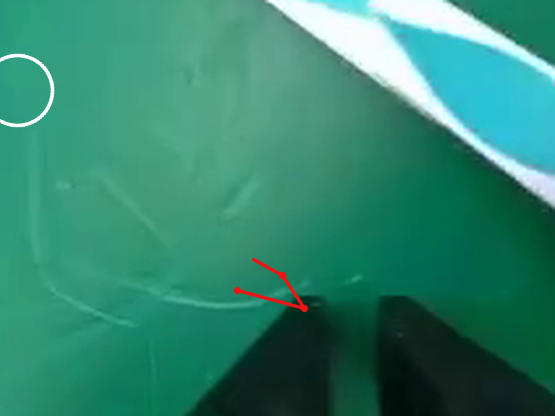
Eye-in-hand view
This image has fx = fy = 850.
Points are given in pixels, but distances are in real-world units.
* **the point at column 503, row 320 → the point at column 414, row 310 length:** 1.6 cm.
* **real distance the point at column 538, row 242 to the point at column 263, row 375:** 4.7 cm.
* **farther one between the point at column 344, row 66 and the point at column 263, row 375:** The point at column 344, row 66.
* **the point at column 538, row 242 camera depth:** 11.0 cm.
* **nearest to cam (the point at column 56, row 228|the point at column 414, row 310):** The point at column 414, row 310.
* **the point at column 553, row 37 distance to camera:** 10.8 cm.
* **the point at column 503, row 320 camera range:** 11.1 cm.
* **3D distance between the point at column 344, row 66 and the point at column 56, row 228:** 4.7 cm.
